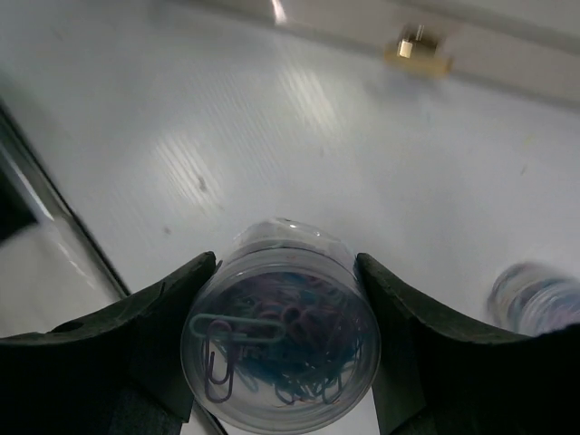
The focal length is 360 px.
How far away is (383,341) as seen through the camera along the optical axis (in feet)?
0.340

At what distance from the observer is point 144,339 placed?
0.269 feet

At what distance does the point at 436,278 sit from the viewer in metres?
0.243

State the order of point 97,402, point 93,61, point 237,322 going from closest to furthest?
1. point 97,402
2. point 237,322
3. point 93,61

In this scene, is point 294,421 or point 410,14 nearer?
point 294,421

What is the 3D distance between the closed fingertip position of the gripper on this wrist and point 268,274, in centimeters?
4.6

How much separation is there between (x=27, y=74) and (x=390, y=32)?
22.5 cm

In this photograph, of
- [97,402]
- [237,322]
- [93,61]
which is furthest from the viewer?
[93,61]

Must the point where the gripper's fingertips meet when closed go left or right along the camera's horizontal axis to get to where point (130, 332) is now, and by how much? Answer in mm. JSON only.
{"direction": "left", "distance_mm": 30}

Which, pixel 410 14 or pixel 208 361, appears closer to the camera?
pixel 208 361

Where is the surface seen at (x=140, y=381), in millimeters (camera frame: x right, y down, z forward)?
(-36, 37, 80)

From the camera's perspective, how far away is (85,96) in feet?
0.718

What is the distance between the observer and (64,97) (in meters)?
0.219

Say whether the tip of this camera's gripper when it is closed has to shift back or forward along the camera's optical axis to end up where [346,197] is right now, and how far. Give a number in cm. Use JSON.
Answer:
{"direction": "forward", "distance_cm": 8.4}

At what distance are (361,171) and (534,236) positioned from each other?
0.129 metres

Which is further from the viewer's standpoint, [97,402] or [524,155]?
[524,155]

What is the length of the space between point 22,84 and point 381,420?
26.6 cm

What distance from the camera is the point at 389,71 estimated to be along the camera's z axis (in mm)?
223

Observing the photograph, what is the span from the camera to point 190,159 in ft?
0.743

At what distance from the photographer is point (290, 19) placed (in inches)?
8.52

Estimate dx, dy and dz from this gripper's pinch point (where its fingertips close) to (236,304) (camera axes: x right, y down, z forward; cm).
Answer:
(-1.2, 0.7, -4.7)

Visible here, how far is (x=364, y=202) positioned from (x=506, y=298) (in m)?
0.123

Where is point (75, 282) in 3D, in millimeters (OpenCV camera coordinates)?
(-145, 44, 230)

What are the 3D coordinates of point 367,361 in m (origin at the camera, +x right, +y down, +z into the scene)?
(0.021, 0.043, 0.106)

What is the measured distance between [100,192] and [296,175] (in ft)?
0.417

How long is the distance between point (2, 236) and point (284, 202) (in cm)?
18.3

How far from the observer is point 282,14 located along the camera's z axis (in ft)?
0.708
